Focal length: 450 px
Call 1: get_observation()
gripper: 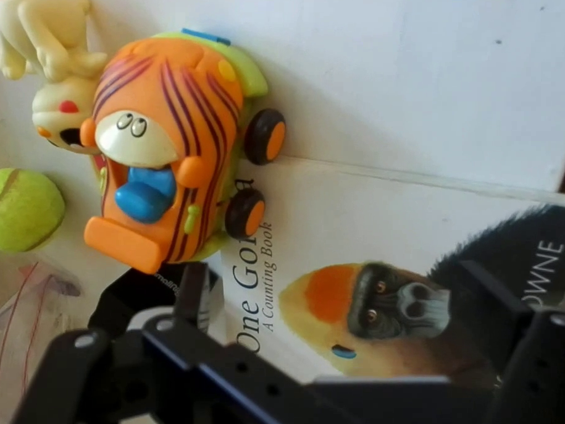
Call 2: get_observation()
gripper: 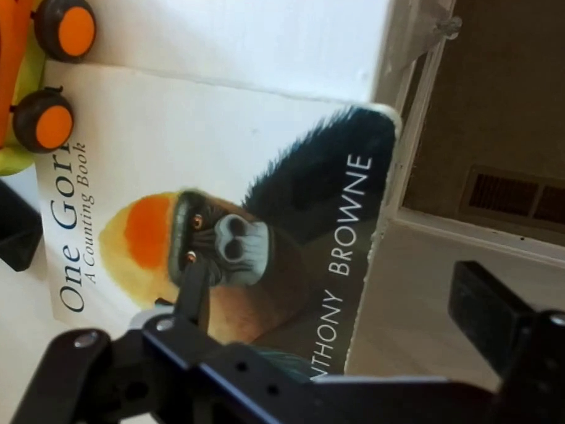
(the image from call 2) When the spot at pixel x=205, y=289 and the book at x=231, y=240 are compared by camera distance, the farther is the book at x=231, y=240.
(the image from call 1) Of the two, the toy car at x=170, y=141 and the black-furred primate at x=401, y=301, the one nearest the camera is the toy car.
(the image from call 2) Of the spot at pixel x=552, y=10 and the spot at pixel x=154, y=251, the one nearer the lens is the spot at pixel x=154, y=251.
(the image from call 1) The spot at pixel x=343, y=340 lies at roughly 29 cm from the camera.
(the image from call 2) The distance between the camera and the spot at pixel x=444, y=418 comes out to 9 cm.
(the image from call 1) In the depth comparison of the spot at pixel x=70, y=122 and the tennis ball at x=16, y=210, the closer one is the spot at pixel x=70, y=122.
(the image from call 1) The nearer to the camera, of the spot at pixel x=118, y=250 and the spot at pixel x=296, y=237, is the spot at pixel x=118, y=250.
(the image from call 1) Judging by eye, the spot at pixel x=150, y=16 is 25 cm from the camera.
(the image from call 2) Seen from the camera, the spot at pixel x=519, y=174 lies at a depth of 121 cm.
